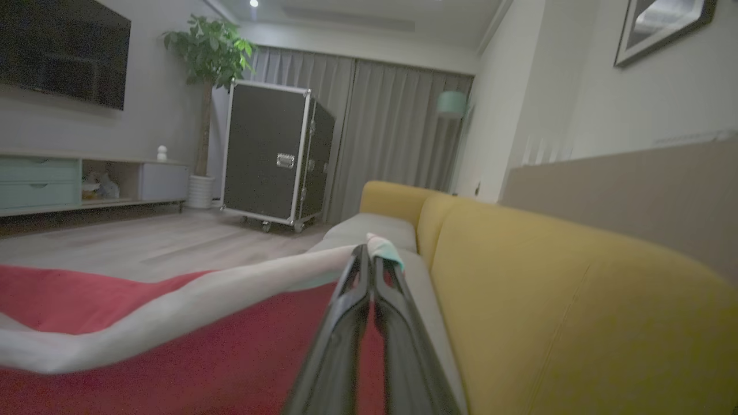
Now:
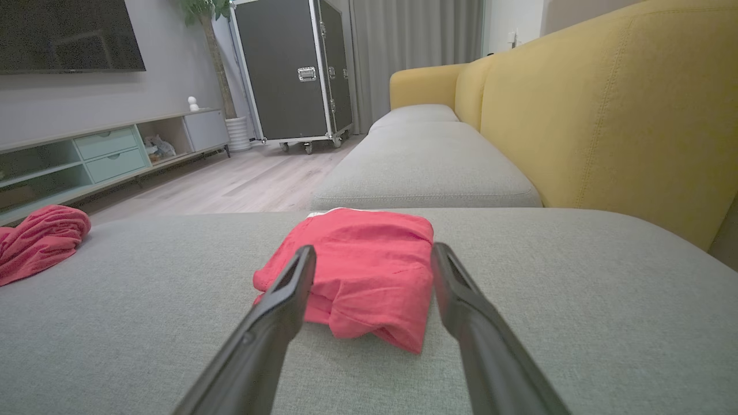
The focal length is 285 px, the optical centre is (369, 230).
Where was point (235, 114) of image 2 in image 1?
[205, 173]
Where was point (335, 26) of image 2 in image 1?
[327, 127]
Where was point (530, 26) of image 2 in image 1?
[493, 181]
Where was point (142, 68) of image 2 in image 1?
[119, 107]
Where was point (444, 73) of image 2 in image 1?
[414, 194]
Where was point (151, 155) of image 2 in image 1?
[86, 193]
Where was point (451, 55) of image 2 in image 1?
[425, 177]
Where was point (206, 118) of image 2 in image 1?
[168, 170]
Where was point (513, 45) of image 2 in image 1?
[476, 192]
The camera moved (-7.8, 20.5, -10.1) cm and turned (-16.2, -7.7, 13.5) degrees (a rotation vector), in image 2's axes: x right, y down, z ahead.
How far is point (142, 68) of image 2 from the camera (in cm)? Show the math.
Match in image 1: (119, 107)
Lens distortion: too large to triangulate
Depth by eye ~ 227.3 cm
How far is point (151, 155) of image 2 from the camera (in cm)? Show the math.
Match in image 1: (86, 193)
Lens distortion: too large to triangulate
Depth by eye ~ 227.3 cm
